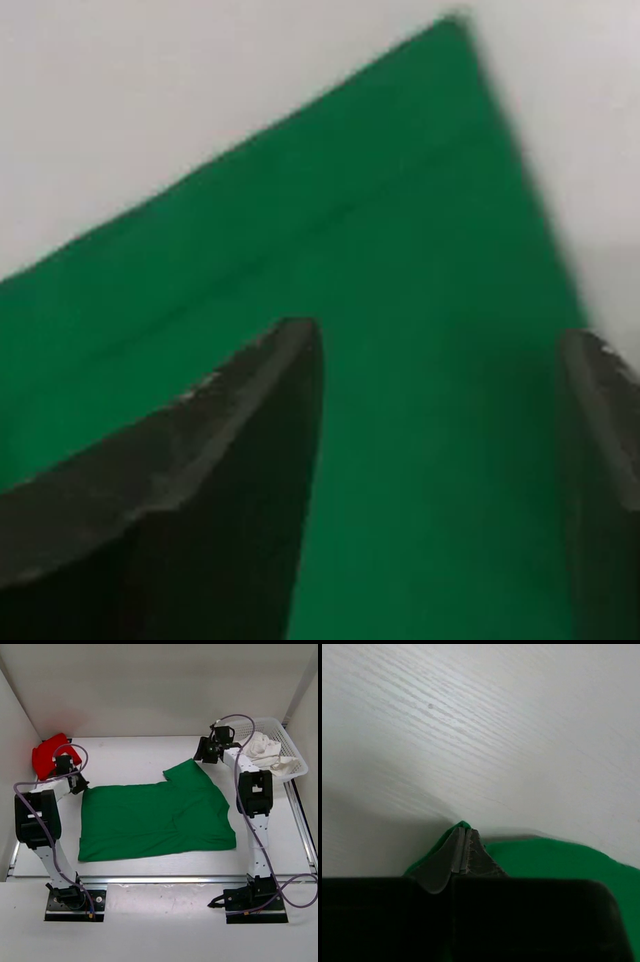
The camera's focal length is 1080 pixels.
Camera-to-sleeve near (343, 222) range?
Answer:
20.0 cm
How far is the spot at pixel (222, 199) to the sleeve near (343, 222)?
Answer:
2.9 cm
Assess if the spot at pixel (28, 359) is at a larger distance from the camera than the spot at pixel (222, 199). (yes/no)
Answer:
yes
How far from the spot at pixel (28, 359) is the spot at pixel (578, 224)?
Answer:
13.6 cm
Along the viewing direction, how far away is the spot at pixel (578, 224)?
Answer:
17.3 cm
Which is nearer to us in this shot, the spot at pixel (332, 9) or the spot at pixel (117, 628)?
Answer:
the spot at pixel (117, 628)
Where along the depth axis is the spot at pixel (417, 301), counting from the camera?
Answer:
19.3 cm
